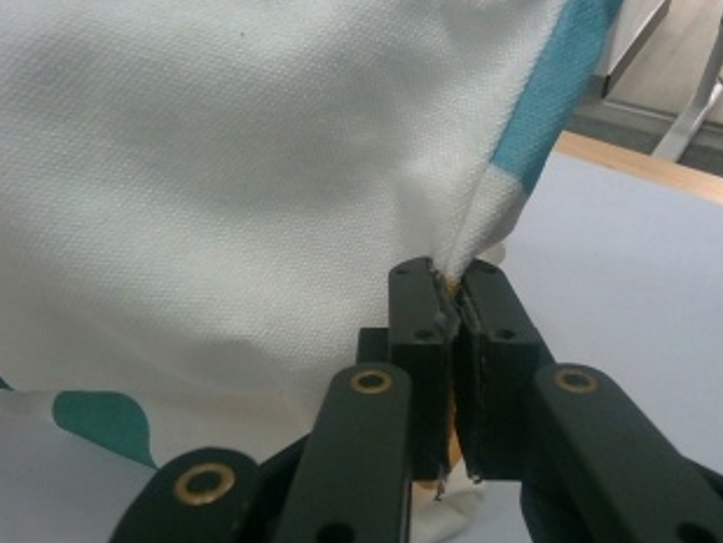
Query: Work out how far the spot at pixel <361, 260> is from the camera's viewpoint. (Unit: metres)
Result: 0.125
Query: Is the gap between the camera and the spot at pixel <303, 225> smaller than 0.2 m? Answer yes or no.
Result: Yes
Query: How much distance separates the camera from the spot at pixel <33, 214> in metres?
Result: 0.120
